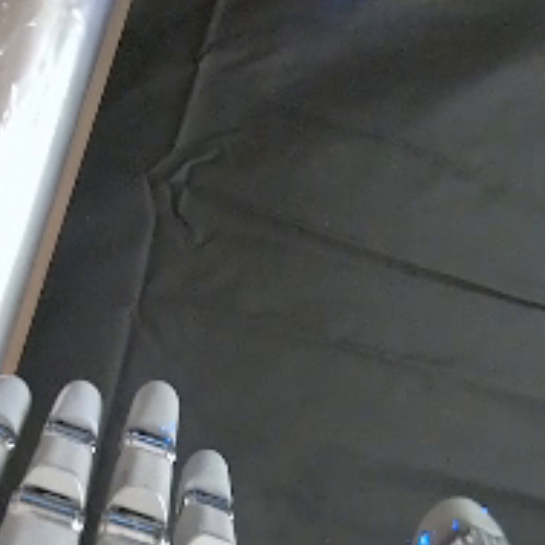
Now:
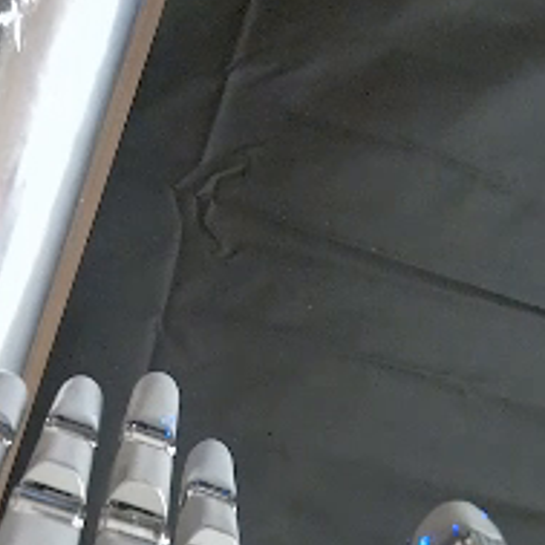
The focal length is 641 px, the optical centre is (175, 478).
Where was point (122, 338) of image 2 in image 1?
[97, 328]
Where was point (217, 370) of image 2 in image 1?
[192, 358]
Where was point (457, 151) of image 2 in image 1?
[425, 139]
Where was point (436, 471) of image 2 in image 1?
[409, 455]
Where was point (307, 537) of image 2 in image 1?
[281, 520]
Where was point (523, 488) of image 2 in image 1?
[490, 470]
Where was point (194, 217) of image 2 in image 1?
[168, 205]
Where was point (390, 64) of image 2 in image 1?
[360, 52]
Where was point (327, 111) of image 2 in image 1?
[298, 98]
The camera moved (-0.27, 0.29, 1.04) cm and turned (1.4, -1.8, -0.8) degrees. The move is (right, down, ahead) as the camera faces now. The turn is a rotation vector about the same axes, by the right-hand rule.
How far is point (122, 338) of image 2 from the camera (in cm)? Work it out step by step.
Match in image 1: (97, 328)
Lens distortion: small, but non-square pixels can throw off triangulation
Depth ≈ 57.0 cm
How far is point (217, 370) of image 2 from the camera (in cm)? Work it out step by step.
Match in image 1: (192, 358)
Lens distortion: small, but non-square pixels can throw off triangulation
Depth ≈ 57.0 cm
